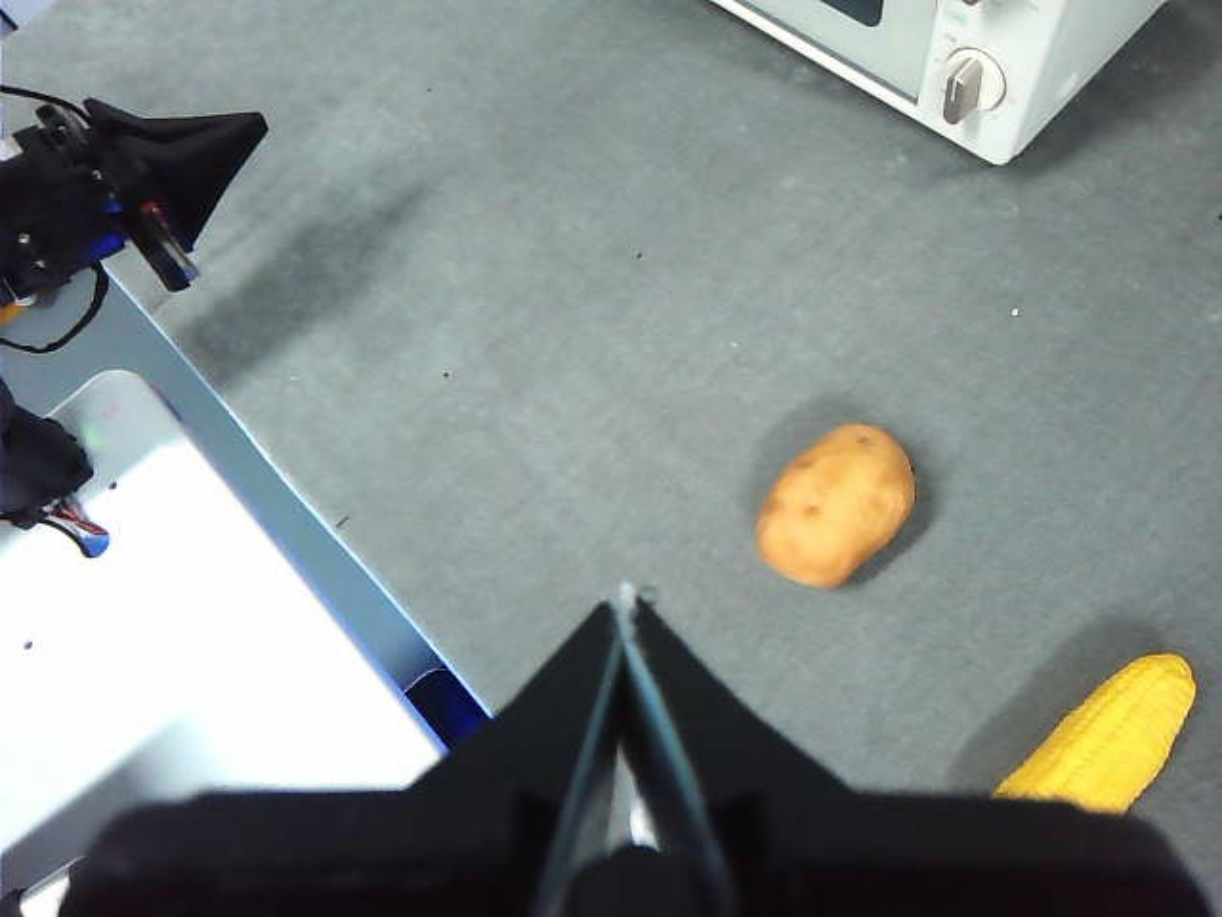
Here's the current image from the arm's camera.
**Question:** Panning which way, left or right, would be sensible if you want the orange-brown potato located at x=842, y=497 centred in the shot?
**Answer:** Right

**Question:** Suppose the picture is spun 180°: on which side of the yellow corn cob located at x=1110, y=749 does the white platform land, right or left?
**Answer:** Right

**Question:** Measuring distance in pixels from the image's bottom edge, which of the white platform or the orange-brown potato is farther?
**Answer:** The orange-brown potato

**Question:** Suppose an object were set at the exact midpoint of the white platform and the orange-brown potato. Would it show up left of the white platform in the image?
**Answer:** No

